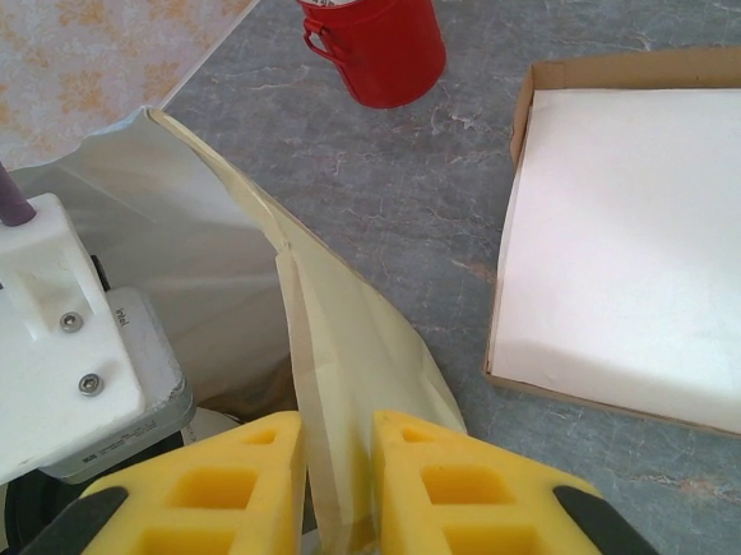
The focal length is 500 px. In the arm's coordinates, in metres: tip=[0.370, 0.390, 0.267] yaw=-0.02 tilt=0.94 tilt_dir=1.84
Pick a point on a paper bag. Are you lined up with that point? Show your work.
Paper bag: pixel (175, 223)
Where the gripper would land, going straight down: (339, 432)
Error right in the picture ≈ -0.086 m
Error up in the picture ≈ 0.081 m
Picture right, in the arm's axes = (cos(yaw), sin(yaw)) = (cos(-0.02), sin(-0.02)) = (1.000, -0.020)
Picture up, in the arm's axes = (-sin(yaw), cos(yaw)) = (0.020, 1.000)
Move = error right × picture right + error up × picture up = -0.086 × (1.000, -0.020) + 0.081 × (0.020, 1.000) = (-0.084, 0.083) m
New position = tip + move = (0.370, 0.390) + (-0.084, 0.083) = (0.286, 0.473) m
Distance to move = √((-0.084)² + 0.083²) = 0.118 m
Lined up (within 0.02 m)? 0.118 ≥ 0.02, so no
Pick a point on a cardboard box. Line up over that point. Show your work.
Cardboard box: pixel (677, 69)
Where the gripper would land, going straight down: (339, 432)
Error right in the picture ≈ 0.148 m
Error up in the picture ≈ 0.219 m
Picture right, in the arm's axes = (cos(yaw), sin(yaw)) = (cos(-0.02), sin(-0.02)) = (1.000, -0.020)
Picture up, in the arm's axes = (-sin(yaw), cos(yaw)) = (0.020, 1.000)
Move = error right × picture right + error up × picture up = 0.148 × (1.000, -0.020) + 0.219 × (0.020, 1.000) = (0.152, 0.216) m
New position = tip + move = (0.370, 0.390) + (0.152, 0.216) = (0.522, 0.606) m
Distance to move = √(0.152² + 0.216²) = 0.264 m
Lined up before moving (within 0.02 m)? 0.264 ≥ 0.02, so no
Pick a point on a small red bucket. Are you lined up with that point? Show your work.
Small red bucket: pixel (381, 41)
Where the gripper would land, going straight down: (339, 432)
Error right in the picture ≈ -0.031 m (as if seen from straight overhead; perspective puts the point's pixel right of the landing spot)
Error up in the picture ≈ 0.278 m
Picture right, in the arm's axes = (cos(yaw), sin(yaw)) = (cos(-0.02), sin(-0.02)) = (1.000, -0.020)
Picture up, in the arm's axes = (-sin(yaw), cos(yaw)) = (0.020, 1.000)
Move = error right × picture right + error up × picture up = -0.031 × (1.000, -0.020) + 0.278 × (0.020, 1.000) = (-0.025, 0.279) m
New position = tip + move = (0.370, 0.390) + (-0.025, 0.279) = (0.345, 0.669) m
Distance to move = √((-0.025)² + 0.279²) = 0.280 m
Lined up (within 0.02 m)? 0.280 ≥ 0.02, so no
